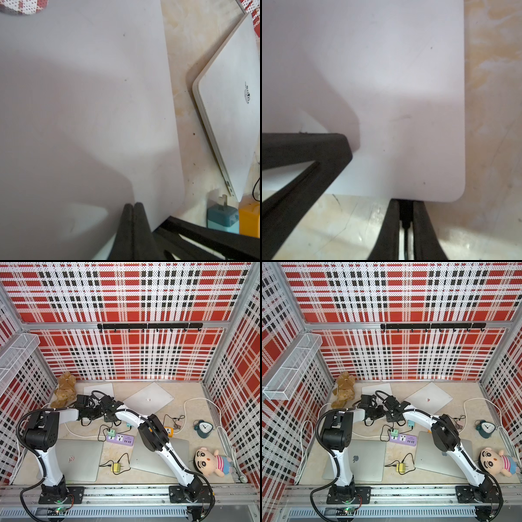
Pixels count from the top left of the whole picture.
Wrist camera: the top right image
Q: how far is the pale grey closed laptop @ (398, 90) off the gripper centerline, left or right in metres?
A: 0.004 m left
Q: In the wrist camera image, does the gripper need to move up or down to point straight at the pale grey closed laptop @ (398, 90)?
A: up
Q: how far ahead of the gripper tips is the pale grey closed laptop @ (398, 90) along its axis
In metres, please.
A: 0.020 m
Q: How big is the gap between the gripper tips and the black charger plug @ (406, 212) in metres?
A: 0.007 m
